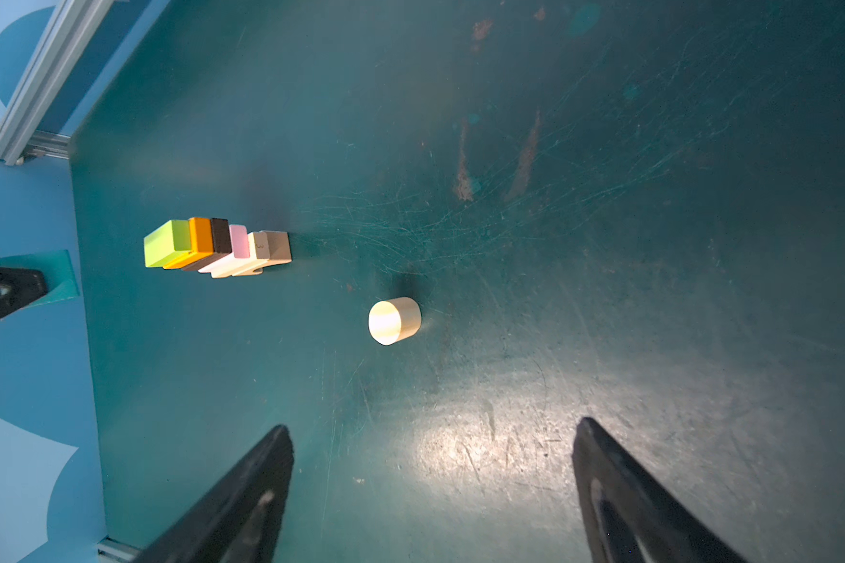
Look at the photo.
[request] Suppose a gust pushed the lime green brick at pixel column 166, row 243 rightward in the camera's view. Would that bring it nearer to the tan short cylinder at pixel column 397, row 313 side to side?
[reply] yes
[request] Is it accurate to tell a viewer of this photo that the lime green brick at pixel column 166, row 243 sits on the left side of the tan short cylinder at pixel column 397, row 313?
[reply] yes
